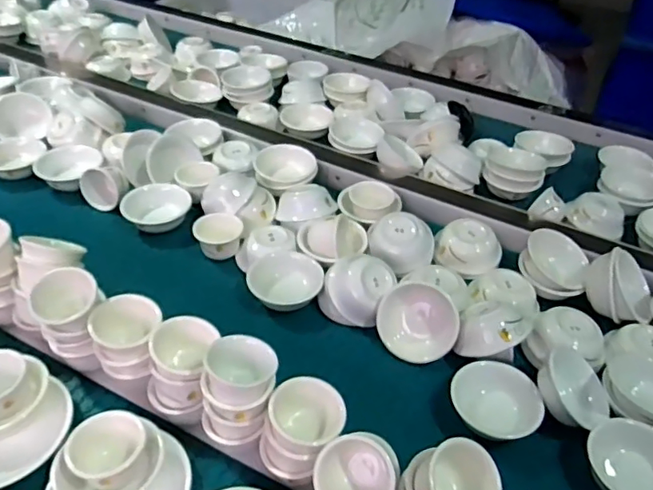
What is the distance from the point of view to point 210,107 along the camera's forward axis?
1249 mm

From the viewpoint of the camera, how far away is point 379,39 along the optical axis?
1574mm

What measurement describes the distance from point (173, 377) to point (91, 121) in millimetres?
664

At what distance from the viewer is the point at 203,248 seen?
89.5cm

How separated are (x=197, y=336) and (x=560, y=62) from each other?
5.058 feet

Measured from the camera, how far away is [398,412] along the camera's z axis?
740 millimetres

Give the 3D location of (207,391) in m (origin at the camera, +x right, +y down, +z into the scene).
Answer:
(-0.127, 0.157, 0.593)

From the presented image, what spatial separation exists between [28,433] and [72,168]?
0.54 meters

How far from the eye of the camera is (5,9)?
153.2 cm

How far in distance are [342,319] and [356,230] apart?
0.18 metres

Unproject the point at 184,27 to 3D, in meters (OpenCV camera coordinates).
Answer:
(-0.398, -0.610, 1.617)

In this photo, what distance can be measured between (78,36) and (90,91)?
0.24 m

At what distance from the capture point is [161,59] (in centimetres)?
134.2

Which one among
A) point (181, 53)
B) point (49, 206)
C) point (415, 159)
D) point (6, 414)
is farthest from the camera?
point (181, 53)

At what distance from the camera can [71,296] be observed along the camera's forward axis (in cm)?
67.1

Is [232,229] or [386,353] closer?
[386,353]

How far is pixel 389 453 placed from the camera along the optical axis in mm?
545

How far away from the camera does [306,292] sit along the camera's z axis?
0.85 metres

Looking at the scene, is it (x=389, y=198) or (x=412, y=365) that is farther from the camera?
(x=389, y=198)

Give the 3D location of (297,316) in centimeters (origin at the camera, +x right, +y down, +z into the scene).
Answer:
(-4.3, 11.0, 84.2)

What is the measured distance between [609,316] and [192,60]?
1.09 m

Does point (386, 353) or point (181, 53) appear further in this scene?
point (181, 53)

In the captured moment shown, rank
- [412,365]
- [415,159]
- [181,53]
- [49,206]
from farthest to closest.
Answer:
[181,53], [415,159], [49,206], [412,365]
